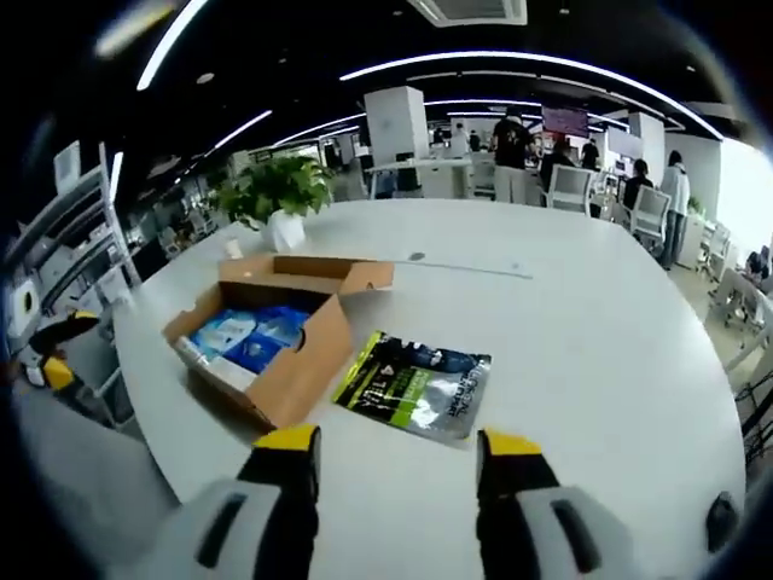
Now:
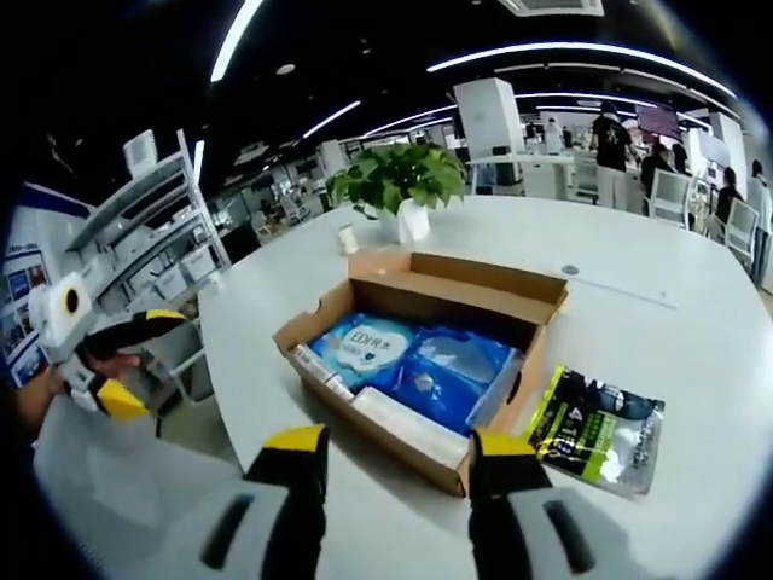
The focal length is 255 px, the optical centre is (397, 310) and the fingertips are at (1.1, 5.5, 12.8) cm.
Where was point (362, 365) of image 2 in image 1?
[224, 347]
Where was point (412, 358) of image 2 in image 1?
[253, 334]
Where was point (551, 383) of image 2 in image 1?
[367, 347]
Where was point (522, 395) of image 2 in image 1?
[317, 351]
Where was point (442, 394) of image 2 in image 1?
[265, 356]
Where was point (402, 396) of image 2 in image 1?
[242, 362]
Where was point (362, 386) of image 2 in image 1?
[216, 357]
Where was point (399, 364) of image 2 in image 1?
[244, 340]
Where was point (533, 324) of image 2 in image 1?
[329, 295]
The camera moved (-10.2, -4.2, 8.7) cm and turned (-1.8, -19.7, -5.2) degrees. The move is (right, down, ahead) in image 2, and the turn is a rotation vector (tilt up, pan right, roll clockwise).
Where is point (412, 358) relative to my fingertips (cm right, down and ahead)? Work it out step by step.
In image 1: (253, 334)
Lens distortion: too large to triangulate
Estimated depth ≈ 27.0 cm
Right of the camera = (x − centre x) × depth ÷ focal length = (412 − 397) × 27.0 ÷ 255 = 1.6 cm
Down from the camera = (y − centre y) × depth ÷ focal length = (358 − 310) × 27.0 ÷ 255 = 5.1 cm
Offset = (right, down, depth) − fingertips = (1.6, 5.1, 27.0) − (1.1, 5.5, 12.8) = (0.5, -0.4, 14.2) cm
Between the fingers? no
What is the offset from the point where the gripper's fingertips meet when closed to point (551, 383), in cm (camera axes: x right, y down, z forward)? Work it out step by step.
In image 1: (367, 347)
Lens distortion: too large to triangulate
Estimated depth ≈ 24.3 cm
Right of the camera ≈ 17.5 cm
Down from the camera ≈ 8.3 cm
Offset = (right, down, depth) − fingertips = (17.5, 8.3, 24.3) − (1.1, 5.5, 12.8) = (16.4, 2.8, 11.5) cm
Between the fingers? no
